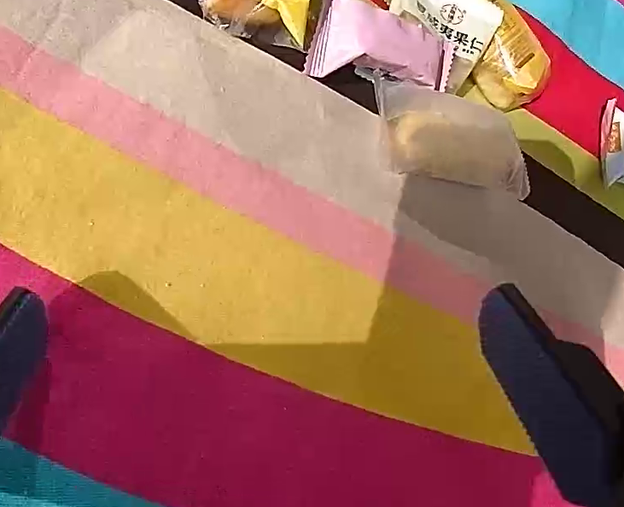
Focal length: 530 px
Q1. Point x=290, y=218 and point x=55, y=220: which of them is farther from the lens?
A1. Point x=290, y=218.

Q2. Please tell me the depth of point x=304, y=501 as seen from the camera.
A2. Approx. 12.6 centimeters.

Q3. How far is point x=355, y=448 from me, looking through this camera?
A3. Approx. 14.0 centimeters.

